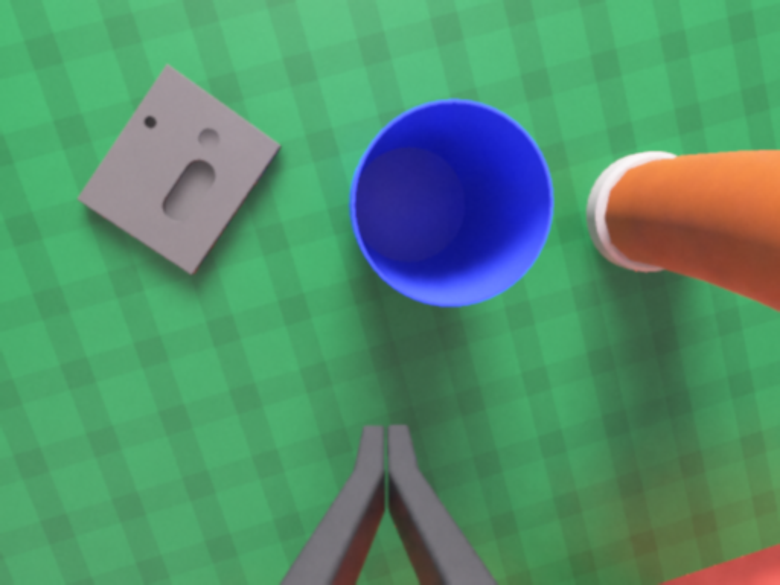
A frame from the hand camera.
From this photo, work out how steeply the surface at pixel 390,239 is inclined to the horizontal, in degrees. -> 0°
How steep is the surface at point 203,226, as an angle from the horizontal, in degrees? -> 0°
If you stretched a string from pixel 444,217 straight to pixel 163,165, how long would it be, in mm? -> 204 mm
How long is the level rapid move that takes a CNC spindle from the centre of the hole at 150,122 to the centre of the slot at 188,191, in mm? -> 53 mm
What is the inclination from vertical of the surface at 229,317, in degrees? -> 90°
